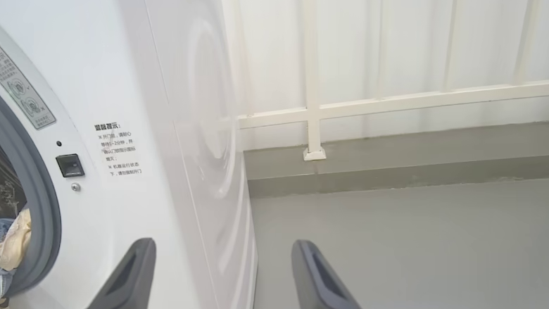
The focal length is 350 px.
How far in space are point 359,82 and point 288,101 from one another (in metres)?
0.227

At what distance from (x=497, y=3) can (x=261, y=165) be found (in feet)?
2.633

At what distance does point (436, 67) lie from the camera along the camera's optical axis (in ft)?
3.982

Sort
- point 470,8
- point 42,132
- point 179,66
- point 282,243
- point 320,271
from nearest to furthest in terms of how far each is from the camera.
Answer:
point 320,271 → point 42,132 → point 179,66 → point 282,243 → point 470,8

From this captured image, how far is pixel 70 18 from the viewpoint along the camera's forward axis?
240 millimetres

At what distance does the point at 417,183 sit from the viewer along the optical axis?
3.742 feet

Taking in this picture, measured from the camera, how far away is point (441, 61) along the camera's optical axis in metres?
1.208

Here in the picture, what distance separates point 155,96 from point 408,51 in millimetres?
1065

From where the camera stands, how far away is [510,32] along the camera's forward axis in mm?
1176

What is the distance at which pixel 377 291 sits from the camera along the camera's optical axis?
738mm

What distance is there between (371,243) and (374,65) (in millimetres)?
588

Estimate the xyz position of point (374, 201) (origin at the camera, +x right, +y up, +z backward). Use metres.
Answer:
(0.292, -0.144, -1.088)

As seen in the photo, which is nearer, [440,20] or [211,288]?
[211,288]

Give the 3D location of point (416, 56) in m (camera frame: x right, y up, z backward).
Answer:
(0.419, 0.287, -1.203)

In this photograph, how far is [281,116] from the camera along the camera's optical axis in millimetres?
1232

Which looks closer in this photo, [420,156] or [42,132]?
[42,132]

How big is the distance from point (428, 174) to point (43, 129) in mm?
1078

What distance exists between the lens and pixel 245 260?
25.10 inches

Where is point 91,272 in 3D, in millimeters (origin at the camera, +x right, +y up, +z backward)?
(-205, -129, -345)

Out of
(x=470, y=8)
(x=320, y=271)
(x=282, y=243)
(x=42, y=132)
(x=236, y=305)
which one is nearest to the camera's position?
(x=320, y=271)

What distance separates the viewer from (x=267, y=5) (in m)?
1.146

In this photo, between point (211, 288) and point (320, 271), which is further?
point (211, 288)

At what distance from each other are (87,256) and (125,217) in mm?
94
